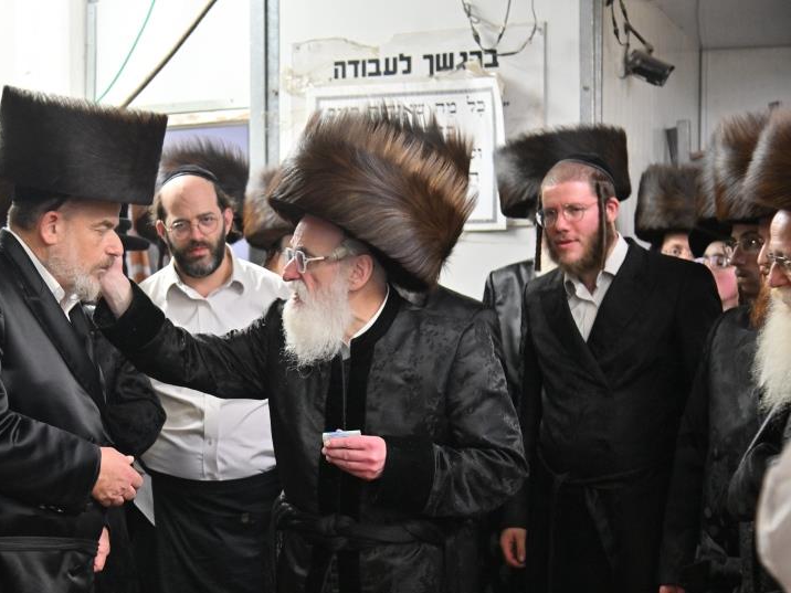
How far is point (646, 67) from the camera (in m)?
5.460
